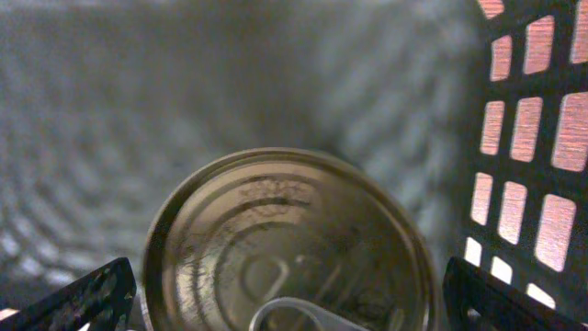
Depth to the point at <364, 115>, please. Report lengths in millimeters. about 177 millimeters
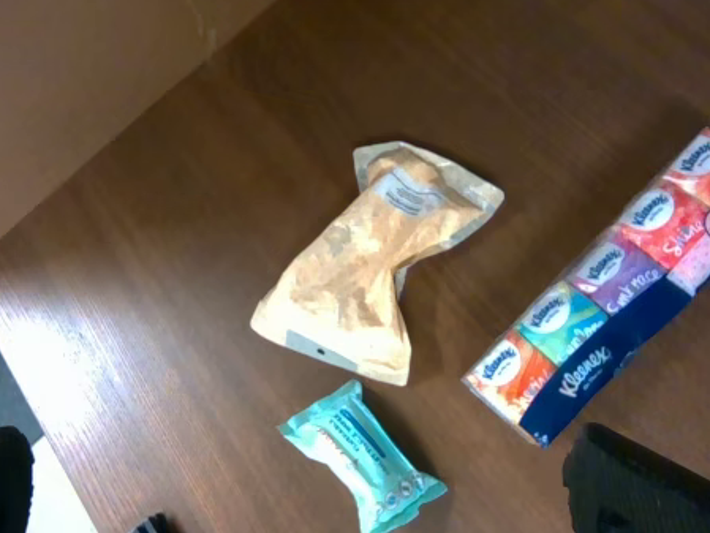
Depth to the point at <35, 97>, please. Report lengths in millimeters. about 459 millimeters
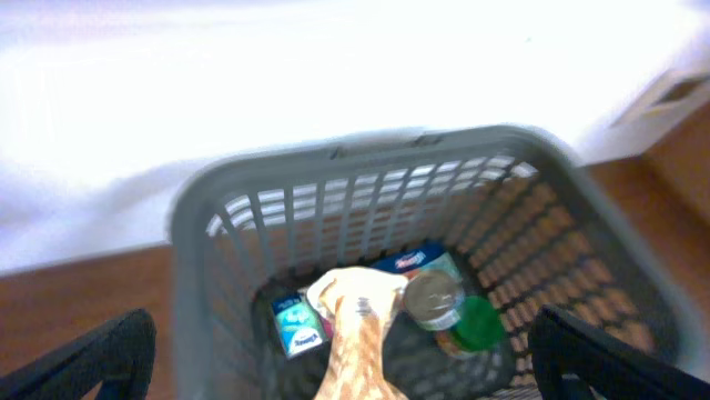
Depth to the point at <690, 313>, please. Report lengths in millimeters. about 310 millimeters
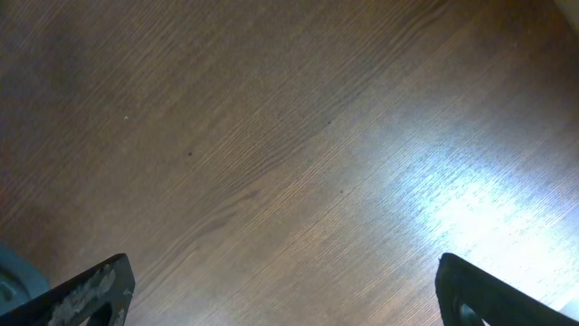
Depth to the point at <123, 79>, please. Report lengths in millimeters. about 309 millimeters
